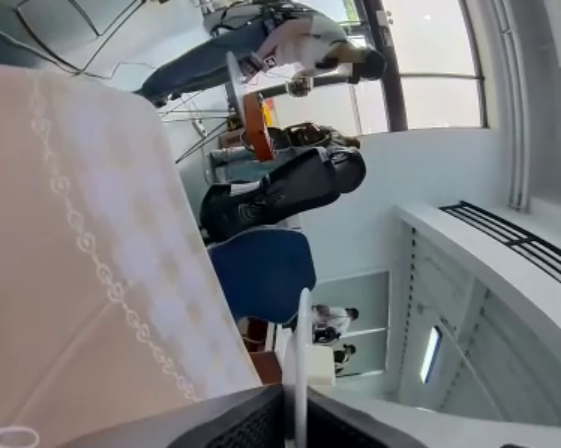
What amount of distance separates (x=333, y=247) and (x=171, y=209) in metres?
3.675

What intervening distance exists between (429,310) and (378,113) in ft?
10.696

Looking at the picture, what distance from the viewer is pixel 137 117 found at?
25.0 cm

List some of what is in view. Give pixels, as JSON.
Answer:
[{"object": "plate", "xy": [297, 343]}]

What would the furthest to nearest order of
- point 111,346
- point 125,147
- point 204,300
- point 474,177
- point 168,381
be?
point 474,177 → point 204,300 → point 125,147 → point 168,381 → point 111,346

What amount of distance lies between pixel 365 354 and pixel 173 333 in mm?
5531

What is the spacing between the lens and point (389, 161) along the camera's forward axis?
10.983 ft

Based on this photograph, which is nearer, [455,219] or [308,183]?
[308,183]

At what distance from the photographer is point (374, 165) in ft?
11.102

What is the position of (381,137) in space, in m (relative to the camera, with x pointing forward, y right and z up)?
(3.280, 1.501, 1.364)

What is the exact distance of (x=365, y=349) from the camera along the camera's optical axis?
14.555ft

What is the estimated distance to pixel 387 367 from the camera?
4.462 metres

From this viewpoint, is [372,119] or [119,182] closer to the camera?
[119,182]

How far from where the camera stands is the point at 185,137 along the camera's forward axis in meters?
1.853

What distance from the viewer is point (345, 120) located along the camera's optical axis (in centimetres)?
349.6

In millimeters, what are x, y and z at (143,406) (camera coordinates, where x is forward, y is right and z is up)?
(142, -128, -157)

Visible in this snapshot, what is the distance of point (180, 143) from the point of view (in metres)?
1.756

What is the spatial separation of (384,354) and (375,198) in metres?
3.689
